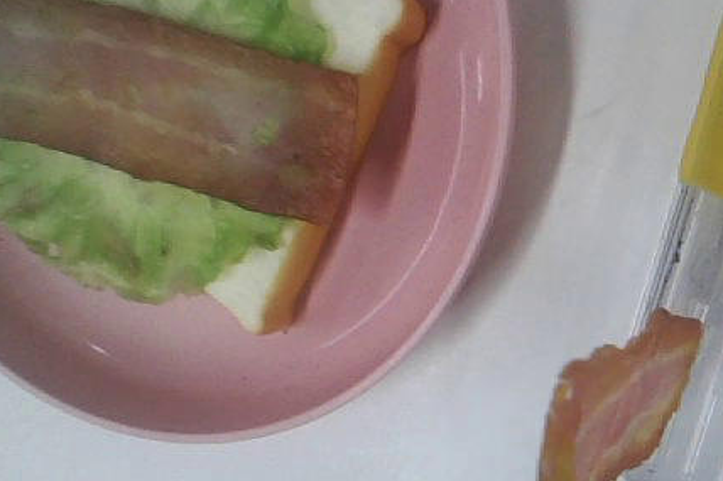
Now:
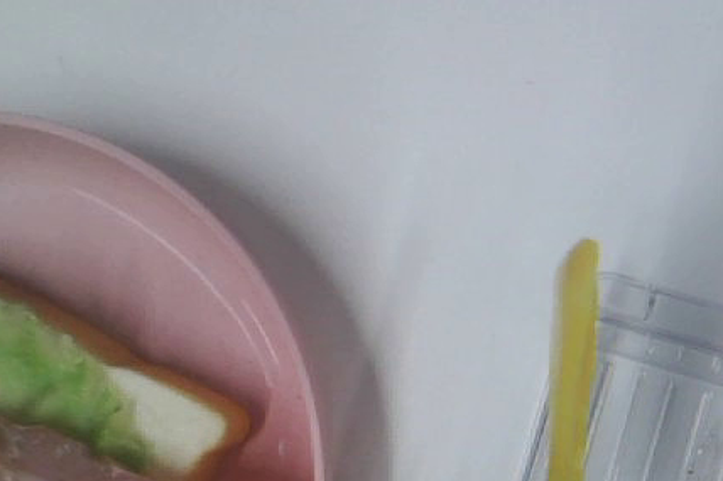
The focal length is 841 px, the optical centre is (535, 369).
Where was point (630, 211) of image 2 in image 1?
out of view
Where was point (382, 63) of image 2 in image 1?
out of view
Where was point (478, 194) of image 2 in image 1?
out of view
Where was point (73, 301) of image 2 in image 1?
out of view
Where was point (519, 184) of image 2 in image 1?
out of view
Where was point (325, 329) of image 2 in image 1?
out of view
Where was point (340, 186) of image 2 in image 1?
out of view
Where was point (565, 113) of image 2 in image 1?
out of view
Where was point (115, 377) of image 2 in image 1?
out of view
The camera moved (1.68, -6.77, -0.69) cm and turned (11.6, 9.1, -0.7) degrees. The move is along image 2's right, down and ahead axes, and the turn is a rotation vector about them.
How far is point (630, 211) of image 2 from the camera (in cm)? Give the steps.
In image 1: out of view, so can't triangulate
Depth ~ 26.2 cm
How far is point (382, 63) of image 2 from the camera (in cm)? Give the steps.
In image 1: out of view, so can't triangulate
Depth ~ 26.1 cm
